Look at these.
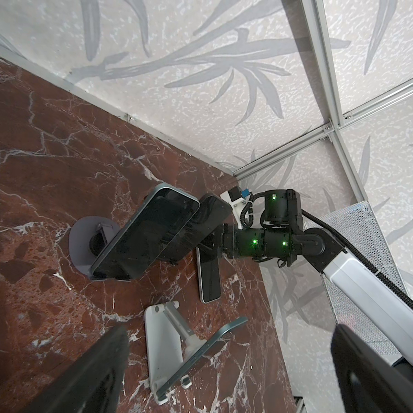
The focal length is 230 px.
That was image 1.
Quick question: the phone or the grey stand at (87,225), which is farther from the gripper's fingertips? the grey stand
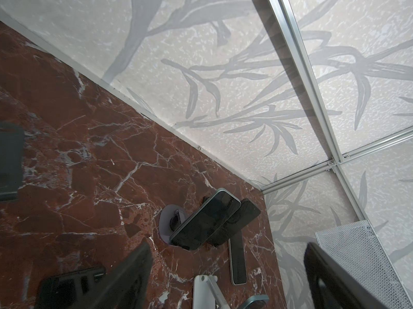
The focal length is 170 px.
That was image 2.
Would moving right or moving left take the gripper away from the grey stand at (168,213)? right
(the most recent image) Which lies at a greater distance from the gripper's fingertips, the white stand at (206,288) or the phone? the white stand
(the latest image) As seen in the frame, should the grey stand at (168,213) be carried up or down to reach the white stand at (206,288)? down
